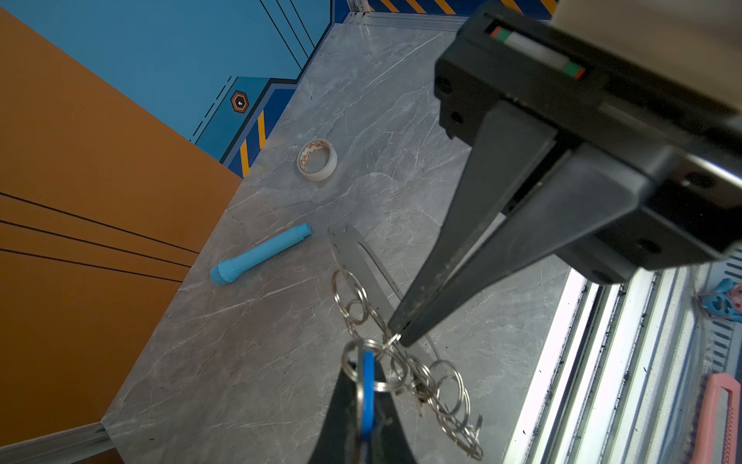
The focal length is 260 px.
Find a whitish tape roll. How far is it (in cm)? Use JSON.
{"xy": [318, 144], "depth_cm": 61.4}
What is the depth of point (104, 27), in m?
0.394
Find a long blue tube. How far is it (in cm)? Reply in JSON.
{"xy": [225, 273], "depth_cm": 54.6}
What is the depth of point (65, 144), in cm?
39.9
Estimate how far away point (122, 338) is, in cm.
56.1
